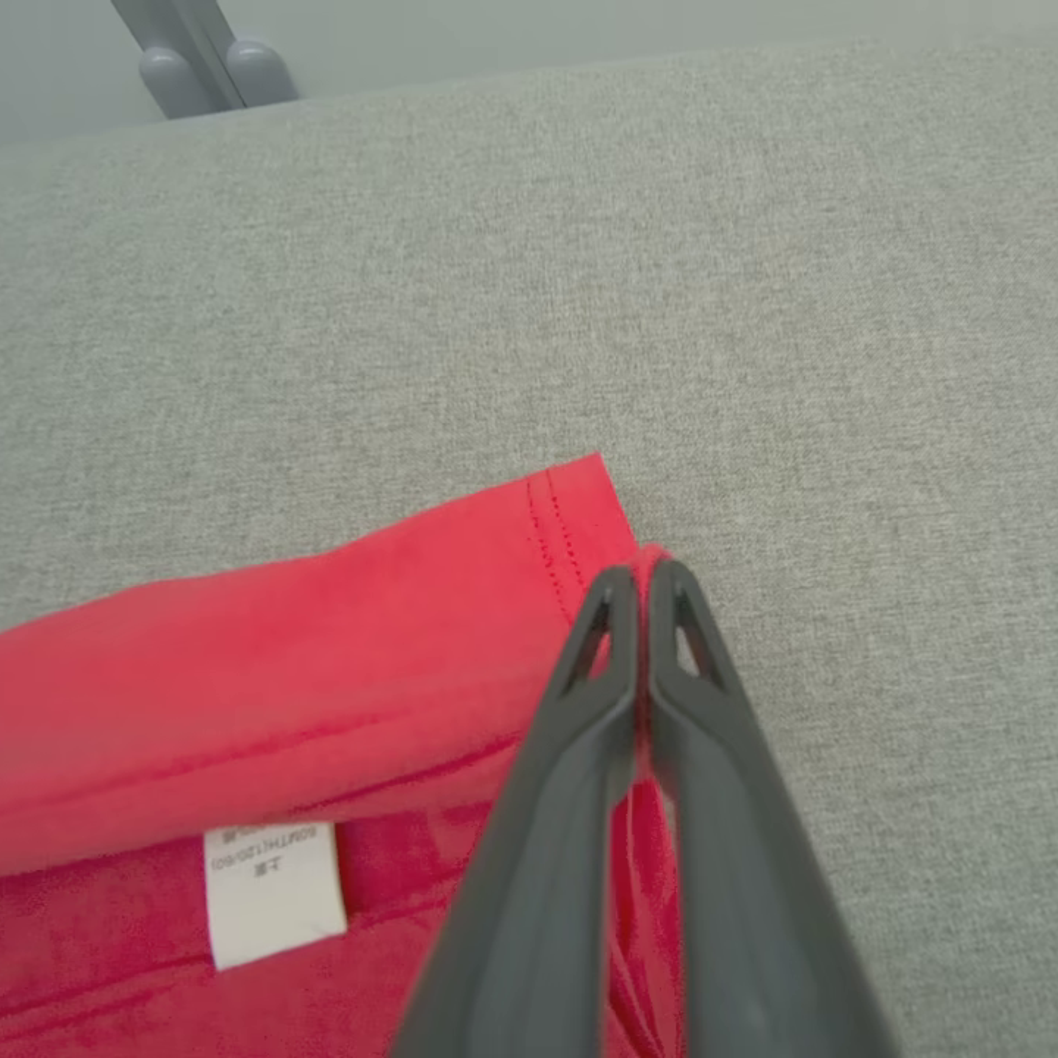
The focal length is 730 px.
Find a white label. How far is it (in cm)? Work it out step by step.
Position in the image: (269, 895)
Opposite edges: (206, 901), (339, 883)
Apparent size = sqrt((339 - 206)^2 + (901 - 883)^2) = 134 px
Real size: about 2.8 cm
Depth = focal length * real size / apparent size = 730 * 2.8 / 134 = 15.3 cm
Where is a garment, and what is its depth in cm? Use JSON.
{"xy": [116, 704], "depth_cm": 16.0}
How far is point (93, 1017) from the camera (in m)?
0.144
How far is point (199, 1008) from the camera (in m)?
0.143
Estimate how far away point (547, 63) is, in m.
0.554
